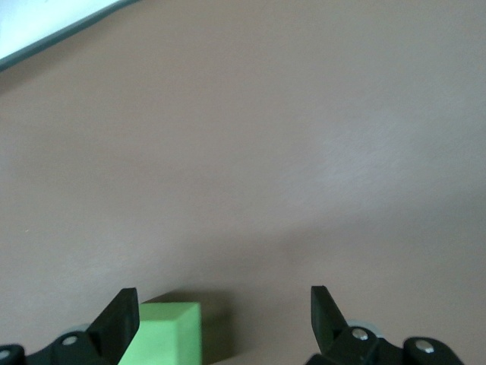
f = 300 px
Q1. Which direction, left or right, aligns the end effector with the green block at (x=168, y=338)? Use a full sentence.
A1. Compared with the jaws, the green block at (x=168, y=338) is off to the left.

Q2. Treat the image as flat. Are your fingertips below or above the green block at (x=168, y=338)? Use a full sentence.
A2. In the image, the fingertips are above the green block at (x=168, y=338).

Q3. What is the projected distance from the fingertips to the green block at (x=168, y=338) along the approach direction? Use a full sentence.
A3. Ignoring sideways offset, the green block at (x=168, y=338) is ahead of the fingertips along the gripper's axis by 51 mm.

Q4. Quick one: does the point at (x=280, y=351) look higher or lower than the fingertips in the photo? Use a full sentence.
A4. The point at (x=280, y=351) is lower in the photo.

